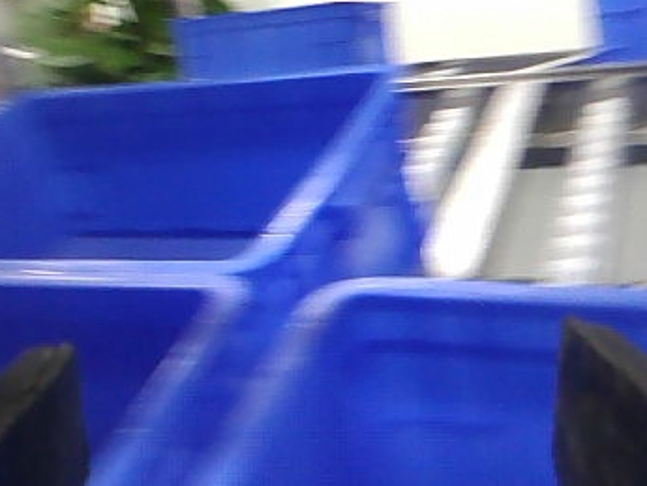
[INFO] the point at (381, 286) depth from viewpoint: 47.1 cm.
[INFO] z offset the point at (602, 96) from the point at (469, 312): 60.6 cm.
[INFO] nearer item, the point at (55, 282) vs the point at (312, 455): The point at (312, 455).
